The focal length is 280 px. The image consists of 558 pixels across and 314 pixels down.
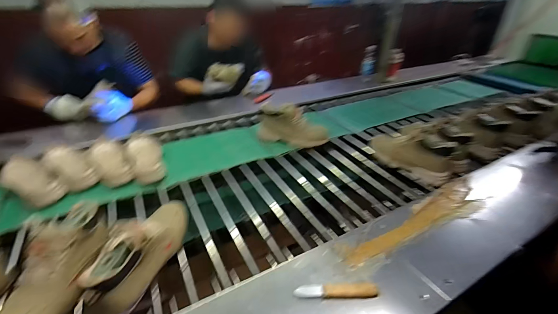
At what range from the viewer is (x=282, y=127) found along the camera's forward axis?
1.091m

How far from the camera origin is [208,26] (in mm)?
1483

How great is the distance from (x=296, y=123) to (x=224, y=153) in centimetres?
29.7

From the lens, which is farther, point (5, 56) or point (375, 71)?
point (375, 71)

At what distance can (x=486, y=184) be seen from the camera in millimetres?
1215

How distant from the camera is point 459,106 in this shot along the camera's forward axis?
1365 mm

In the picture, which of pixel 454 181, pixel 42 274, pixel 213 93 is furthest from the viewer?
pixel 213 93

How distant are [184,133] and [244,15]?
29.68 inches

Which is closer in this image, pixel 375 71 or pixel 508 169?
pixel 508 169

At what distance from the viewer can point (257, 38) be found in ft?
5.268

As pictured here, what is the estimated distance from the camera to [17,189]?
32.00 inches

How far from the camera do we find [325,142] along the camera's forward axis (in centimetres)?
110.6

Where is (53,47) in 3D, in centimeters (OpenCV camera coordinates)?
(-89.9, -43.5, 112.1)

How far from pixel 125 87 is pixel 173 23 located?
0.404 metres

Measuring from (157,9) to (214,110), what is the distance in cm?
55.1

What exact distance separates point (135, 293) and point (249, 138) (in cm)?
71.9

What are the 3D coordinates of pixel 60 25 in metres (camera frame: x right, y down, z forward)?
(-0.804, -0.484, 1.033)

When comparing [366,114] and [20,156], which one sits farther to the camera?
[366,114]

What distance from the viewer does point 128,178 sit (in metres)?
0.886

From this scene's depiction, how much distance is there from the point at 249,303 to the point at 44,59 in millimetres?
1247

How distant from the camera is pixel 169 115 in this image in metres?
1.544

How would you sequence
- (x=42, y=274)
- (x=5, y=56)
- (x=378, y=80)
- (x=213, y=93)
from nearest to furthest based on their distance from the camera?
1. (x=42, y=274)
2. (x=5, y=56)
3. (x=213, y=93)
4. (x=378, y=80)

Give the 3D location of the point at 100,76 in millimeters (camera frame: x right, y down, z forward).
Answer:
(-803, -363, 1266)
